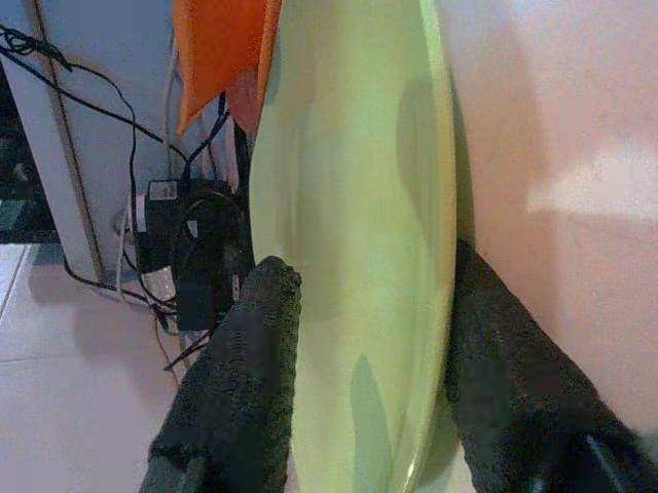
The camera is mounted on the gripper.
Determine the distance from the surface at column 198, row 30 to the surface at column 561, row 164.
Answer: Estimated: 21 centimeters.
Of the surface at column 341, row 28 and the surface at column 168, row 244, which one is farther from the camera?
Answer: The surface at column 168, row 244 sits farther back.
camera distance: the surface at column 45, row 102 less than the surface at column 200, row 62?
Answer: no
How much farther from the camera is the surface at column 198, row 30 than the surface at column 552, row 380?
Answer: Depth difference is 16 centimeters.
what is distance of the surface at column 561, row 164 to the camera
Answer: 7 centimeters from the camera.
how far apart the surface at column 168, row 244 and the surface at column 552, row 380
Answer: Best guess: 49 centimeters.
